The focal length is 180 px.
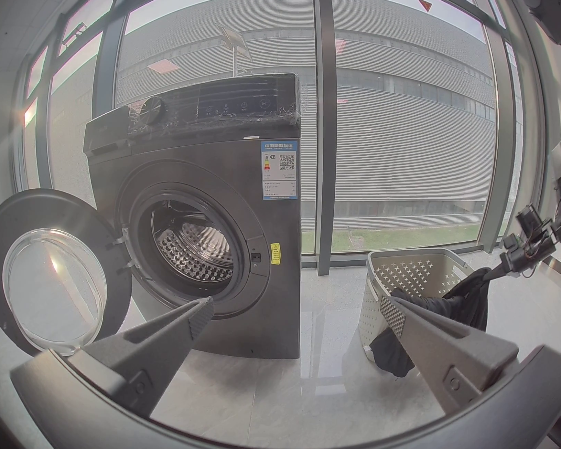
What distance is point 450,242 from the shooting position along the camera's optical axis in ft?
3.571

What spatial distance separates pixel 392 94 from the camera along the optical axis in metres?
0.725

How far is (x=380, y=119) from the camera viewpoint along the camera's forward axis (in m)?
0.795

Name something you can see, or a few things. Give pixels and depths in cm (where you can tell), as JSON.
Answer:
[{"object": "basket", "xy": [411, 277], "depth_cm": 60.9}, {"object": "drum", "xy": [191, 248]}, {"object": "machine", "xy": [204, 193], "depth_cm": 36.1}]

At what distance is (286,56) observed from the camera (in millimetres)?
716

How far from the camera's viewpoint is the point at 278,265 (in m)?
0.403

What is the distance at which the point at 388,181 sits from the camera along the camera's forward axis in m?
0.941

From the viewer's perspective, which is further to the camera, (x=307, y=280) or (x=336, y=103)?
(x=307, y=280)

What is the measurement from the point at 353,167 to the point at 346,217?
30.7 cm

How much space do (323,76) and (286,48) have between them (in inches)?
13.09

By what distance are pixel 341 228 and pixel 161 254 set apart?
3.115ft

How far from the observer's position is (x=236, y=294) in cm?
45.7

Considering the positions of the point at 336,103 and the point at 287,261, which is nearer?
the point at 287,261

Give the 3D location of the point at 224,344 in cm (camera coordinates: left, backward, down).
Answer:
(20.2, -55.6, 42.3)

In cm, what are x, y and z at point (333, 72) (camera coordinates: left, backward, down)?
(-23.8, -62.6, -69.9)

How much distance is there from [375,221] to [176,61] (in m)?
1.625

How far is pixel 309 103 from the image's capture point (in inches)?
31.55

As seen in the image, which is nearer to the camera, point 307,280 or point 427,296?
point 427,296
